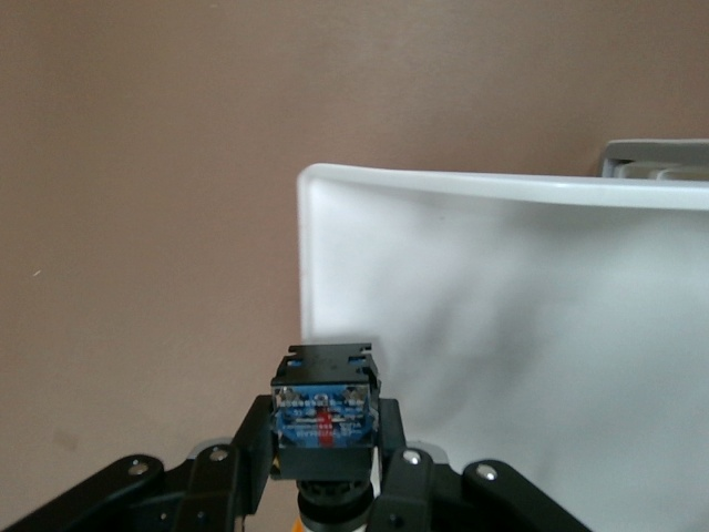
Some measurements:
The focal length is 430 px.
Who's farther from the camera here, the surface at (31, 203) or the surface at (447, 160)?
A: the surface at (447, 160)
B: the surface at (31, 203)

B

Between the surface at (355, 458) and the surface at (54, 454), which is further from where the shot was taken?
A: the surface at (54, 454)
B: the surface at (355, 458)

A

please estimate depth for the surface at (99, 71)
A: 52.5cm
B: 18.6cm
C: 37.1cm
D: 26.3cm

C

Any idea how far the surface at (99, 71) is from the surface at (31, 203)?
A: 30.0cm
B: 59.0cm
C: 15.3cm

C

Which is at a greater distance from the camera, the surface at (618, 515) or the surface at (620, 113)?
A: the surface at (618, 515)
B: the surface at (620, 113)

B

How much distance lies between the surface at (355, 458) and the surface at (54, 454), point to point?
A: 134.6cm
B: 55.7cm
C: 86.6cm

B

